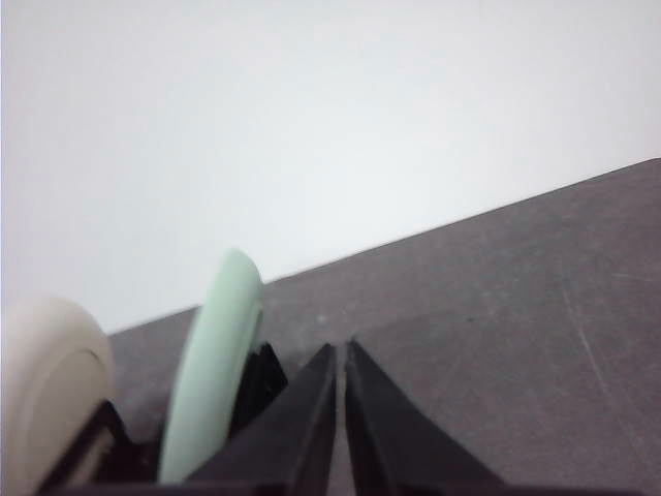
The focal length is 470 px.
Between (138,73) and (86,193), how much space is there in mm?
205

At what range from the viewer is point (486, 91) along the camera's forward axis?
0.645 metres

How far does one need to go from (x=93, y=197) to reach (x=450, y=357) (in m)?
0.590

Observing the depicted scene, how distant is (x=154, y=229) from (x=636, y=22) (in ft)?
2.424

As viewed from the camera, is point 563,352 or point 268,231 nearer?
point 563,352

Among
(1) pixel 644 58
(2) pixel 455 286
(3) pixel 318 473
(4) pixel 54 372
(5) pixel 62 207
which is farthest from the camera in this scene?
(5) pixel 62 207

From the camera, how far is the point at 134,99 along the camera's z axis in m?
0.673

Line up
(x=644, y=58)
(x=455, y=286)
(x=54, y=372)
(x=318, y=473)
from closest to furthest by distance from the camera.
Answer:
(x=318, y=473)
(x=54, y=372)
(x=455, y=286)
(x=644, y=58)

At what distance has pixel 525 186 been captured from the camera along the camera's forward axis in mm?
685

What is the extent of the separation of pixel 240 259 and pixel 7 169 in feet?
1.917

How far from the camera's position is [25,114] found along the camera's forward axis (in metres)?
0.688

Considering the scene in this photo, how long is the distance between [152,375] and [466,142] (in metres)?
0.546

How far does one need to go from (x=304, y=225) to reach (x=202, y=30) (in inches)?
12.01

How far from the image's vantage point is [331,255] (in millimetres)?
742

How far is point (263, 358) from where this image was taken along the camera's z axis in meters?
0.402

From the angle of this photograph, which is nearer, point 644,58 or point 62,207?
point 644,58

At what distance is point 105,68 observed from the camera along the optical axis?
2.170 feet

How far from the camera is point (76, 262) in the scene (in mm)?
765

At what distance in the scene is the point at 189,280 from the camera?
0.767 m

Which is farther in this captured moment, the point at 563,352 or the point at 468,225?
the point at 468,225

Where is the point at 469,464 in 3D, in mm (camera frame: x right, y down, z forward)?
(20, 34, 72)

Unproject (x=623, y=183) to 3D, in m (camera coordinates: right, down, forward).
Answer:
(0.403, -0.090, 0.667)

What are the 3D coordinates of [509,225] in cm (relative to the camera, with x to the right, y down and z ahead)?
(24.3, -3.0, 66.8)
